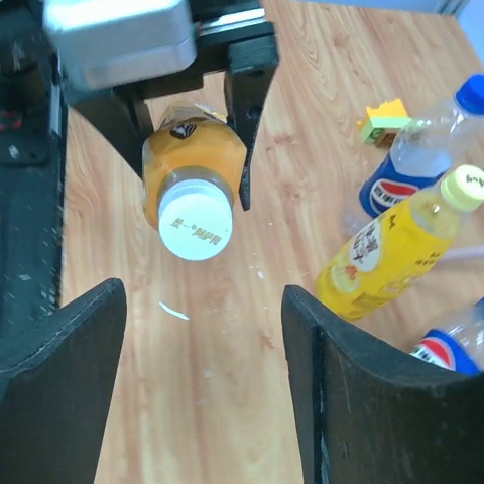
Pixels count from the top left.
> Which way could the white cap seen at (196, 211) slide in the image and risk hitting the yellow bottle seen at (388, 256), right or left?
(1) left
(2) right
2
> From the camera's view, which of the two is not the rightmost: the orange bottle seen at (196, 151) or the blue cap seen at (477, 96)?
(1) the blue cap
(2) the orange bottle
2
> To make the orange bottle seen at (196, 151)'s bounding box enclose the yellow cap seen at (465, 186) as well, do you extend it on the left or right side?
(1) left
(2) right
2
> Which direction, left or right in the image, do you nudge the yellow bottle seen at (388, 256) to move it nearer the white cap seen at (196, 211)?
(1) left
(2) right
1
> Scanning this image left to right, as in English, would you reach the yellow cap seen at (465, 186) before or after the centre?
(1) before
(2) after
2
